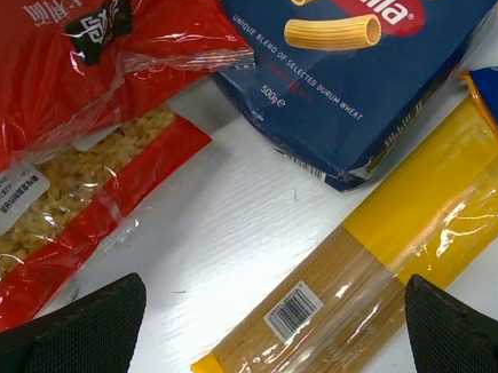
Query: Select right or left: which side of the box at (356, 34) is the gripper on in the image?
A. right
B. left
Result: B
Query: For the box at (356, 34) to end up at the long yellow bag at (456, 192), does it shift right or left?
A. left
B. right
Result: B
Query: which way does the long yellow bag at (456, 192) move in the image to get to the box at (356, 34), up or down?
A. up
B. down
Result: A
